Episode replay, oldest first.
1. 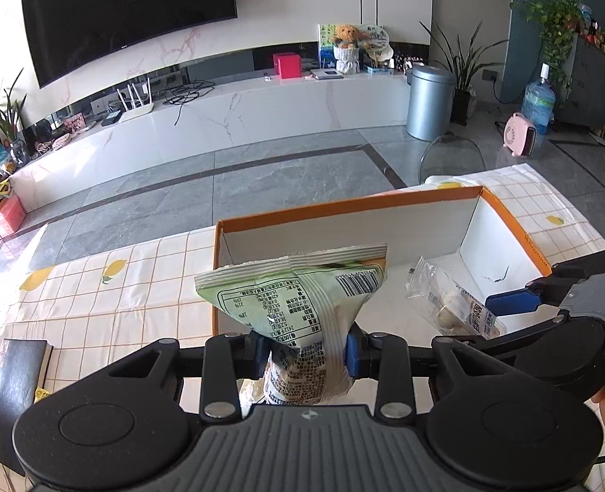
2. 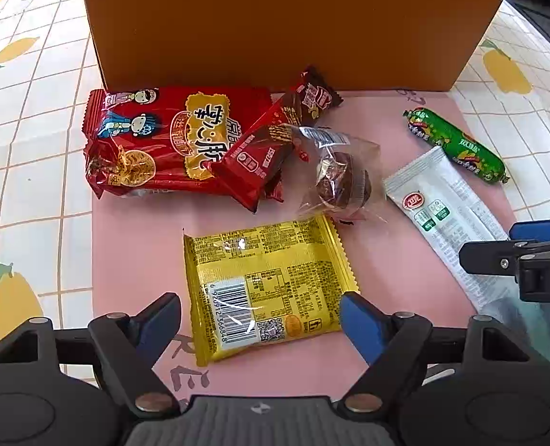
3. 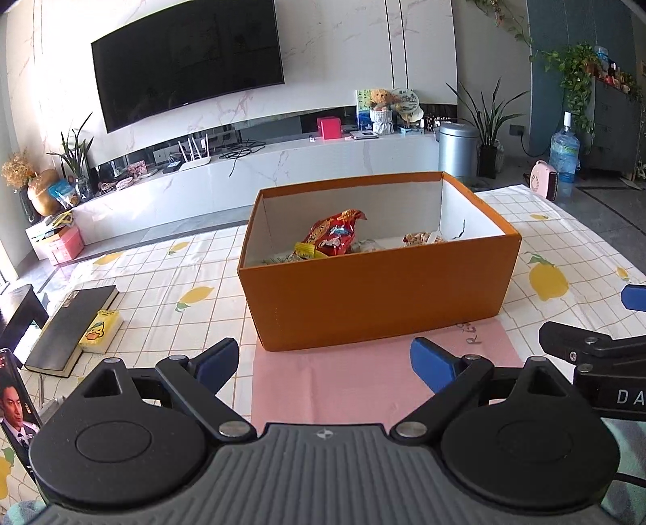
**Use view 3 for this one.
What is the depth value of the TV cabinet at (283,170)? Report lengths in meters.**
1.643

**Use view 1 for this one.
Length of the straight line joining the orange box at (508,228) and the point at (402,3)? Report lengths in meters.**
1.767

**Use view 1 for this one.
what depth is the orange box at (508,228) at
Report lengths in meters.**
0.258

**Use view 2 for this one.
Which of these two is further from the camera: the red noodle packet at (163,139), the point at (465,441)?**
red noodle packet at (163,139)

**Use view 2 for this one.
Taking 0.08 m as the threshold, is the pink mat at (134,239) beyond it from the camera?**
yes

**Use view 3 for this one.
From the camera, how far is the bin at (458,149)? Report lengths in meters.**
1.467

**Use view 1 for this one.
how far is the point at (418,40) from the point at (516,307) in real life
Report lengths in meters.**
1.914

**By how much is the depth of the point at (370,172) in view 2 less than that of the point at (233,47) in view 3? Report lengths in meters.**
1.115

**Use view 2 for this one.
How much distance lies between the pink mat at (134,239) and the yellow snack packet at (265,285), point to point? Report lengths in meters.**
0.076

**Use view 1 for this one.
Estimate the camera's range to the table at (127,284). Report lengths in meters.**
0.367

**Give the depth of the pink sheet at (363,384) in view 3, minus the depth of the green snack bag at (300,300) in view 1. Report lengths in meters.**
0.165

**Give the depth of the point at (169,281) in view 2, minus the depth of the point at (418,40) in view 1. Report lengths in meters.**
-1.269

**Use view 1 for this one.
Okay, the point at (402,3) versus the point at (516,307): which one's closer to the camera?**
point at (516,307)

